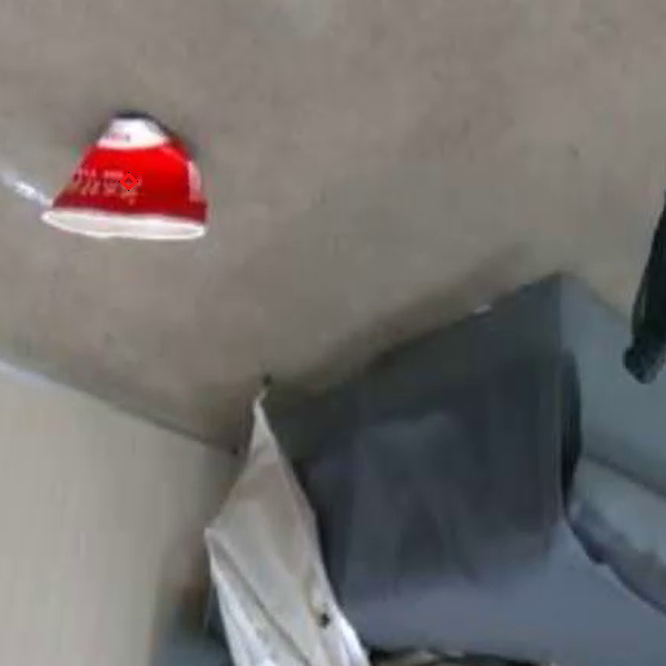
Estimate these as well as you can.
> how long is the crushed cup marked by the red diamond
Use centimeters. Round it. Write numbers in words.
thirteen centimetres
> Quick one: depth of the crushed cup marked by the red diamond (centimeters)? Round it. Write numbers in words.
seventy-three centimetres
